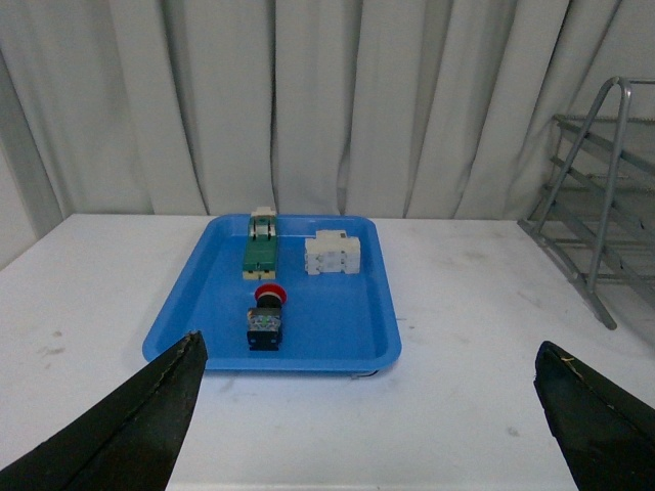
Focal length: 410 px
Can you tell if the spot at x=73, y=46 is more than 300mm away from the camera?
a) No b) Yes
b
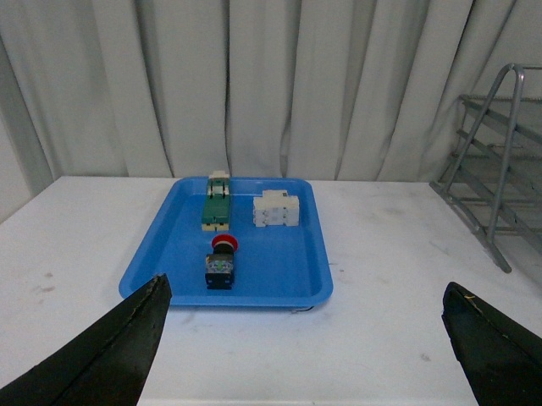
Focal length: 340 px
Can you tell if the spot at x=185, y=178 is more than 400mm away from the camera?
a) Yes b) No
a
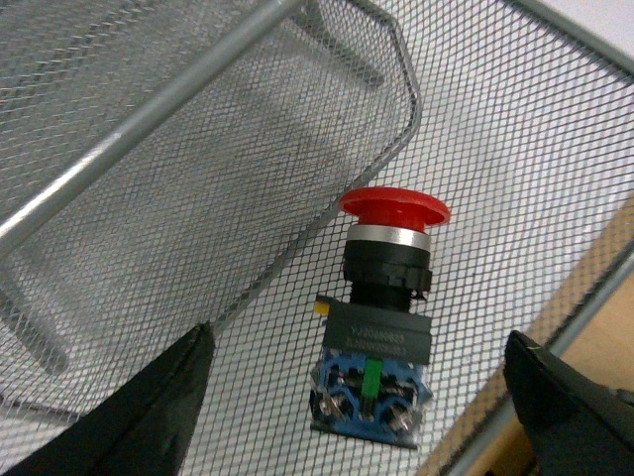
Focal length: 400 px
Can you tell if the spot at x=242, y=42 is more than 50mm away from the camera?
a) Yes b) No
a
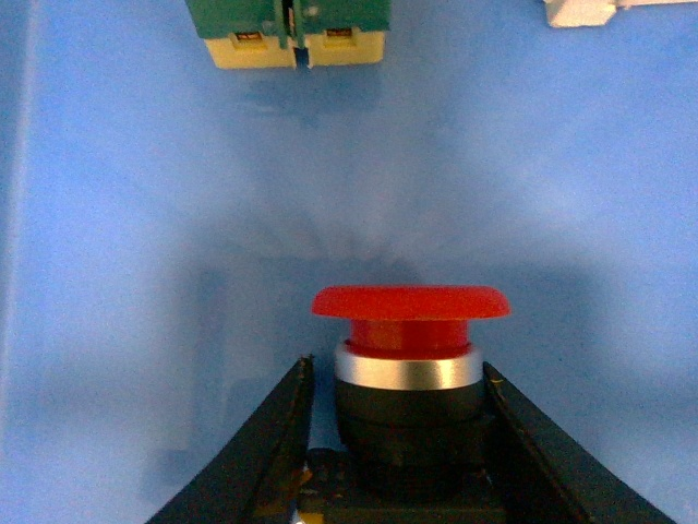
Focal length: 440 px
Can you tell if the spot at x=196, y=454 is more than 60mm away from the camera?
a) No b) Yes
b
